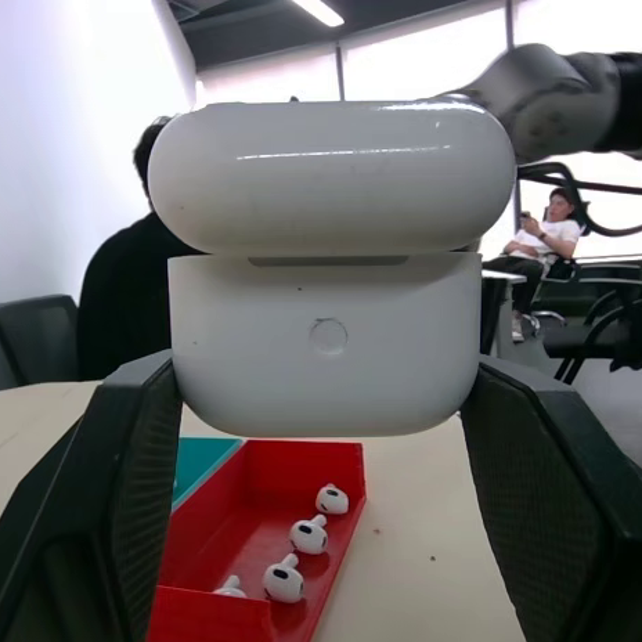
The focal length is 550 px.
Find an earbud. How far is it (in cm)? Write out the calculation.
Location: (285, 584)
Opposite edges: (265, 585), (301, 576)
Span in the image = √((301 − 265)² + (585 − 576)²) = 37 px
Actual span ≈ 1.7 cm
Depth = focal length × actual span / span in the image = 550 × 1.7 / 37 = 25.3 cm
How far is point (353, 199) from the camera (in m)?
0.072
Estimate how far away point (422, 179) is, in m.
0.072
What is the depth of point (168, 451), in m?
0.087
